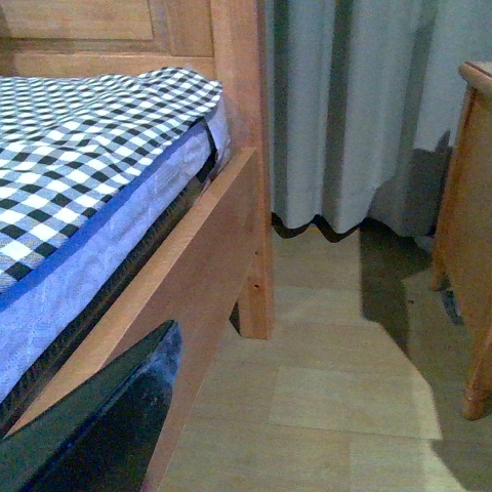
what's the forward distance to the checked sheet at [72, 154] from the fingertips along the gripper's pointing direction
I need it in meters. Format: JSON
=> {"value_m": 0.203}
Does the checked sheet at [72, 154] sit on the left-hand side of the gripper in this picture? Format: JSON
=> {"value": true}
